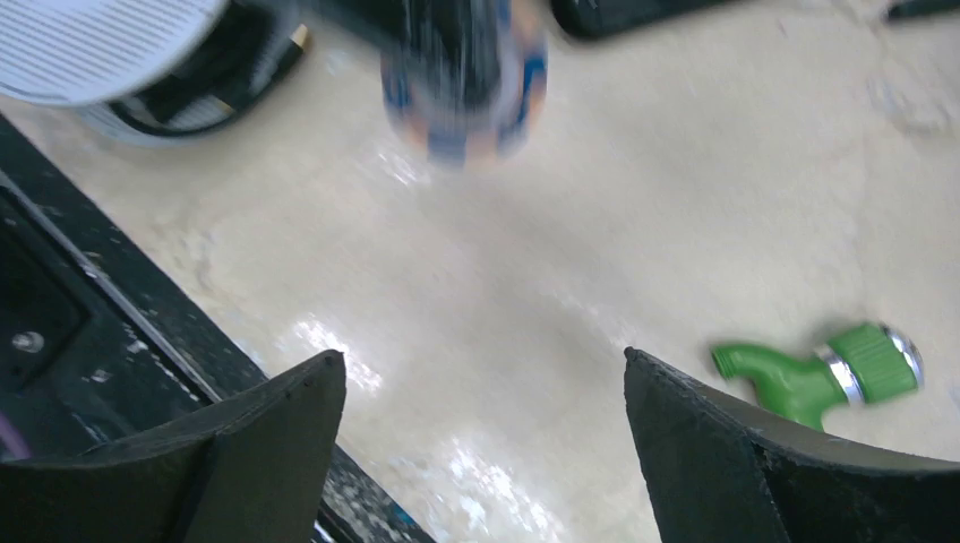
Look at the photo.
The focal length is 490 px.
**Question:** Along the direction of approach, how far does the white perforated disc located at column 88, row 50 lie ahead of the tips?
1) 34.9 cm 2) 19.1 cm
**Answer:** 2)

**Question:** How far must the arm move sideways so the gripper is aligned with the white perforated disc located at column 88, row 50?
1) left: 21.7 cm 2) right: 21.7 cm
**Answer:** 1)

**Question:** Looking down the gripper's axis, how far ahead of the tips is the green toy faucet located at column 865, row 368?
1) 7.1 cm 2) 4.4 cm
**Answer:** 2)

